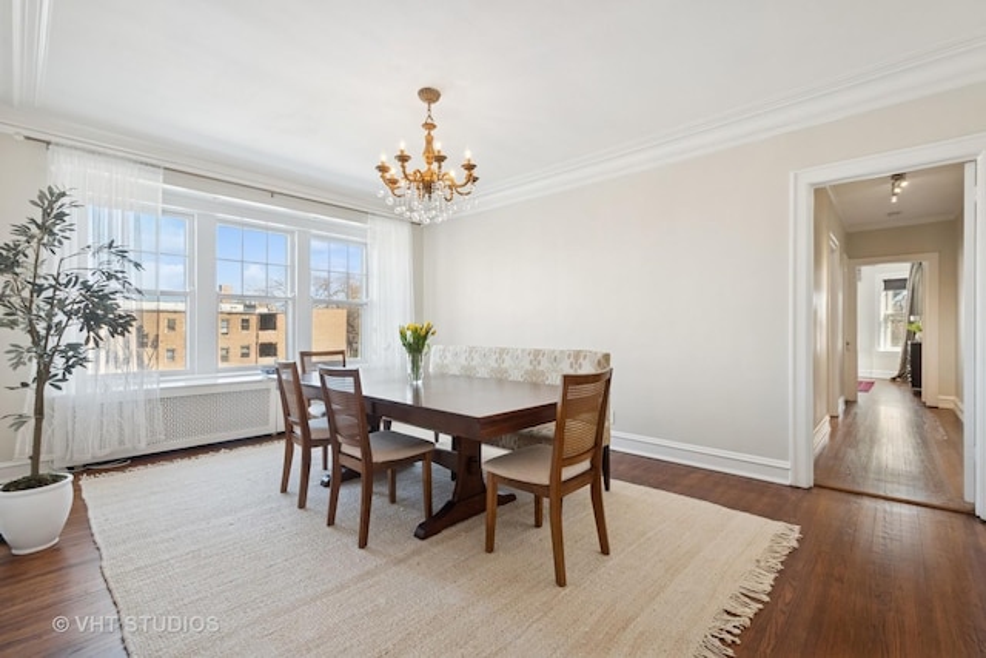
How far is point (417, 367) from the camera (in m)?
3.106
